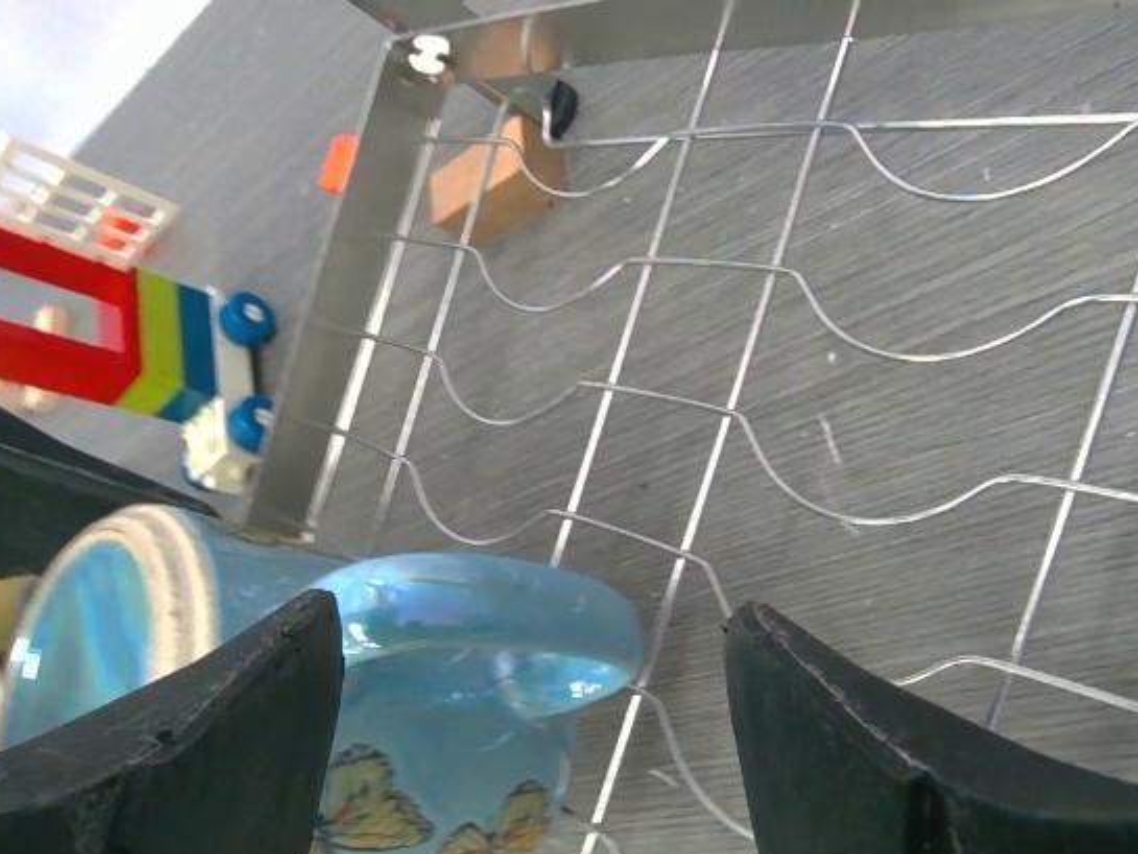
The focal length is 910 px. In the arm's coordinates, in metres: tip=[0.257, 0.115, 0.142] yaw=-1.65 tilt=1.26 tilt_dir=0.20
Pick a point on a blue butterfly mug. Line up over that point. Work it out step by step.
Blue butterfly mug: pixel (495, 642)
Where the gripper would land: (853, 680)
Gap right in the picture ~ -0.018 m
Gap up in the picture ~ 0.000 m
Picture right, in the arm's axes = (cos(yaw), sin(yaw)) = (cos(-1.65), sin(-1.65)) = (-0.079, -0.997)
Picture up, in the arm's axes = (-sin(yaw), cos(yaw)) = (0.997, -0.079)
Move = gap right * picture right + gap up * picture up = -0.018 * (-0.079, -0.997) + 0.000 * (0.997, -0.079) = (0.001, 0.018) m
New position = tip + move = (0.257, 0.115) + (0.001, 0.018) = (0.258, 0.133) m
Distance to move = sqrt(0.001**2 + 0.018**2) = 0.018 m
Lined up already (within 0.02 m)? 0.018 < 0.02, so yes
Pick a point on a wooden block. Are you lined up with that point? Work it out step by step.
Wooden block: pixel (512, 199)
Where the gripper would land: (853, 680)
Gap right in the picture ~ -0.107 m
Gap up in the picture ~ 0.190 m
Picture right, in the arm's axes = (cos(yaw), sin(yaw)) = (cos(-1.65), sin(-1.65)) = (-0.079, -0.997)
Picture up, in the arm's axes = (-sin(yaw), cos(yaw)) = (0.997, -0.079)
Move = gap right * picture right + gap up * picture up = -0.107 * (-0.079, -0.997) + 0.190 * (0.997, -0.079) = (0.198, 0.092) m
New position = tip + move = (0.257, 0.115) + (0.198, 0.092) = (0.455, 0.207) m
Distance to move = sqrt(0.198**2 + 0.092**2) = 0.218 m
Lined up (within 0.02 m)? 0.218 >= 0.02, so no
